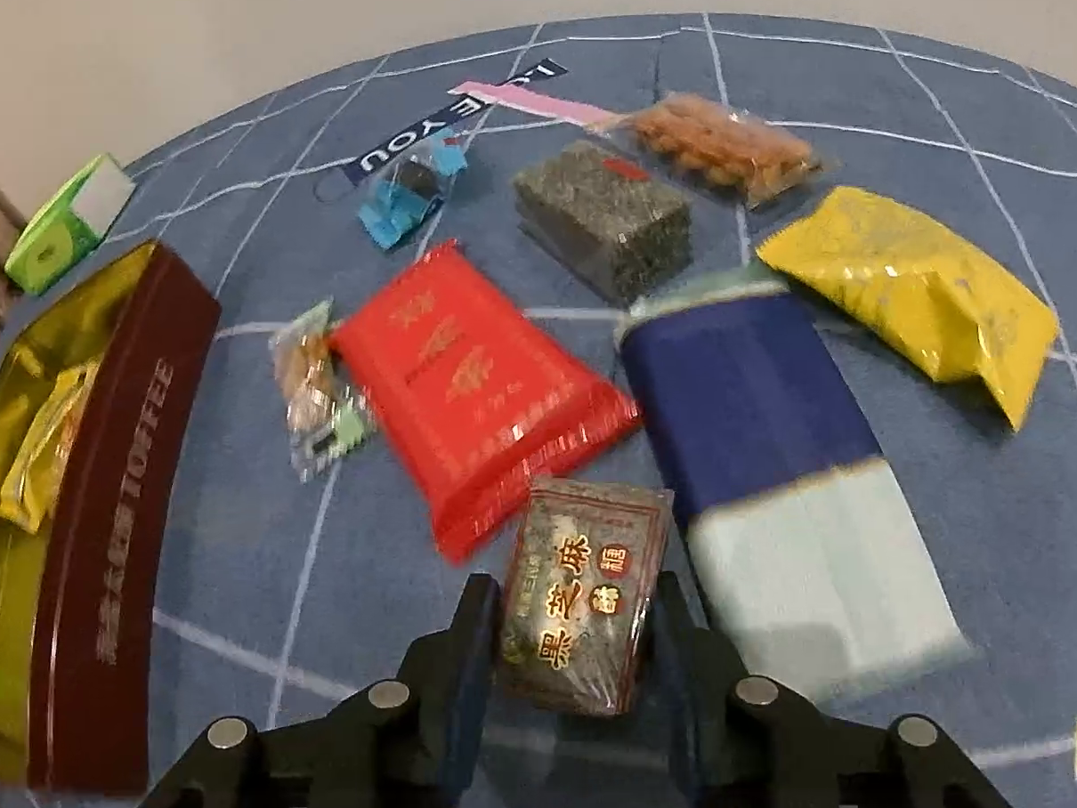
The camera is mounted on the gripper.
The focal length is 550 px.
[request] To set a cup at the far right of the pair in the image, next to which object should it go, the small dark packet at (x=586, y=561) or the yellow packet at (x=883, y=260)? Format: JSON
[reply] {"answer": "the yellow packet"}
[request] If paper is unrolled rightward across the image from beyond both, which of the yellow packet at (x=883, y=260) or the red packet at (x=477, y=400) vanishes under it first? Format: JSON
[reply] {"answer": "the red packet"}
